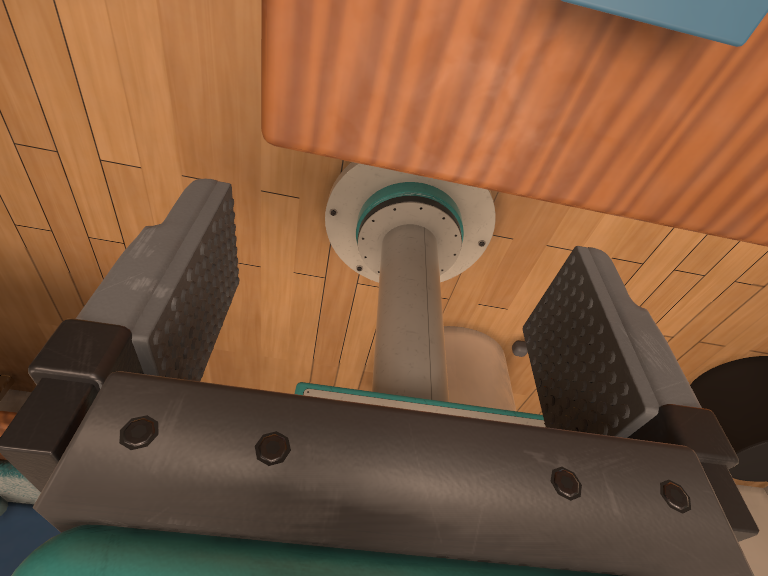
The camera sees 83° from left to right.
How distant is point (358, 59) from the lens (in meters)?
0.357

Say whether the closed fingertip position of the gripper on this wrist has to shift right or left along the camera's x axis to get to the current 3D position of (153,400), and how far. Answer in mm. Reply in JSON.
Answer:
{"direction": "left", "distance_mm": 37}

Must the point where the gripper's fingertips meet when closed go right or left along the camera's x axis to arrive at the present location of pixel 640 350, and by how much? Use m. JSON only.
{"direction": "right", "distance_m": 0.053}

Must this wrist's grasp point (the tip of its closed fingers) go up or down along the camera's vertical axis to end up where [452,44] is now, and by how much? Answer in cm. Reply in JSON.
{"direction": "up", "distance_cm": 18.7}

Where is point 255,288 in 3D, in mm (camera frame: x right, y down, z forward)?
(-497, 2, 1681)

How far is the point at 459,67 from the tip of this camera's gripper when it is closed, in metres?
0.292

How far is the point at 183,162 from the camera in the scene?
4.283 ft

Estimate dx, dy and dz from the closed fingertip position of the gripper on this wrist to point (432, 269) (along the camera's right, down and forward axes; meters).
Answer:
(0.126, -0.042, 1.029)

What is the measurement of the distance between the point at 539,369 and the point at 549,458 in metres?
0.068

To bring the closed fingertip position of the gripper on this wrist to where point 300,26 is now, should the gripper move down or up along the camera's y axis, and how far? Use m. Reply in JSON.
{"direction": "up", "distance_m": 0.198}

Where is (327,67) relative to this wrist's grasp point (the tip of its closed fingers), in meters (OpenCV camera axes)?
(-0.051, -0.177, 0.231)

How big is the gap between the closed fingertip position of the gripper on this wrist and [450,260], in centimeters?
124.3

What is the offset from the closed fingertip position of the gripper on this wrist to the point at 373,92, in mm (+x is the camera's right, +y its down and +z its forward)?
(-13, -162, 244)

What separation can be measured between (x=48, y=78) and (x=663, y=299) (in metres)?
2.086

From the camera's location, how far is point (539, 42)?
0.343 meters

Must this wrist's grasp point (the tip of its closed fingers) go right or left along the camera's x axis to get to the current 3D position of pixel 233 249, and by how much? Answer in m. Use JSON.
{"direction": "left", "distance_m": 0.047}

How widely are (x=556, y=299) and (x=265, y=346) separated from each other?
1924mm

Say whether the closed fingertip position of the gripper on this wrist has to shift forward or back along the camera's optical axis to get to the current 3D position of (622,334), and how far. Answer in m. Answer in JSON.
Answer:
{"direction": "back", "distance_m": 0.031}

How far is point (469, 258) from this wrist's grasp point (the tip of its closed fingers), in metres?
1.372

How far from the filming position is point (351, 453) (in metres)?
0.062
